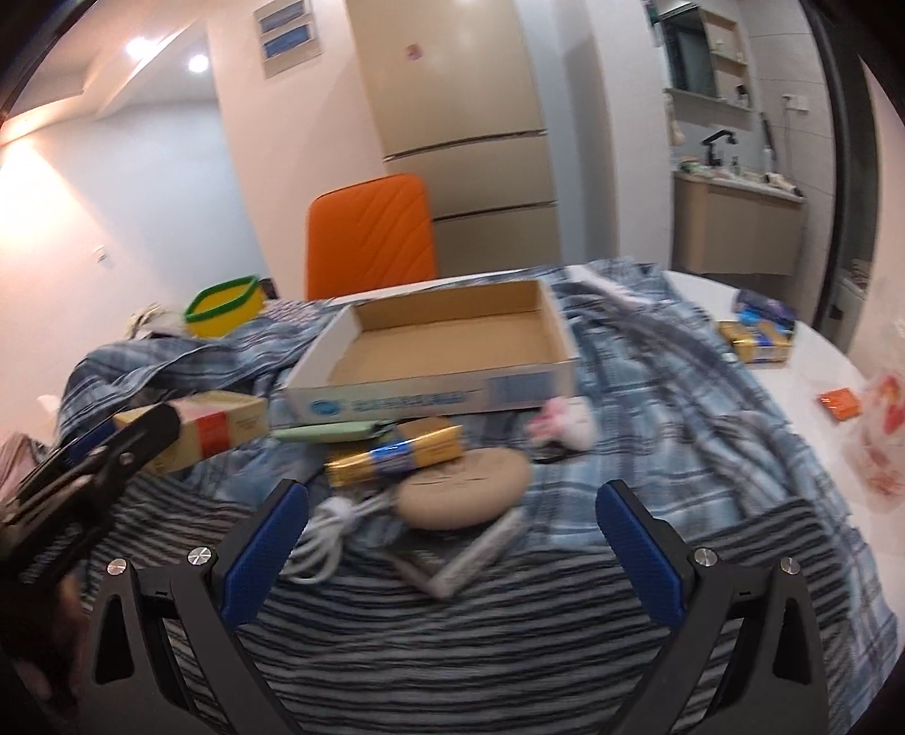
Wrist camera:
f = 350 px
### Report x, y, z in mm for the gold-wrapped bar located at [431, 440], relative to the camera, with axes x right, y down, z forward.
(-13, 36, 211)

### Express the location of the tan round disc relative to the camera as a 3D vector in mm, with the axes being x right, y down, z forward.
(12, 55, 172)

